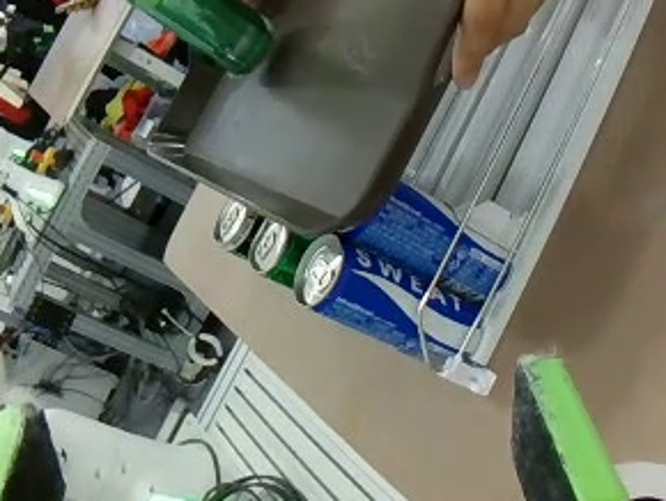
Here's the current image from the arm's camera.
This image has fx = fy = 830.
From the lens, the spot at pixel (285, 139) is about 0.601 metres away.
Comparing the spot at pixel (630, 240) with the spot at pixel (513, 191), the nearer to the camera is the spot at pixel (630, 240).
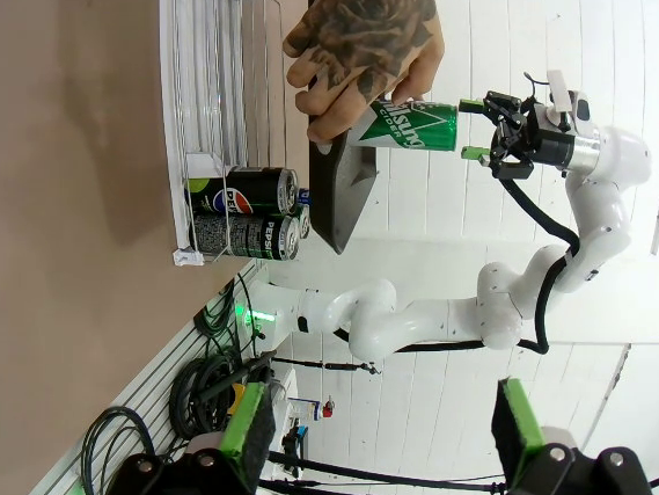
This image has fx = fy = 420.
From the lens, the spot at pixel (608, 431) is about 2.060 metres away.
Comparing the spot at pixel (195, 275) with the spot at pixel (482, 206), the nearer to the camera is the spot at pixel (195, 275).
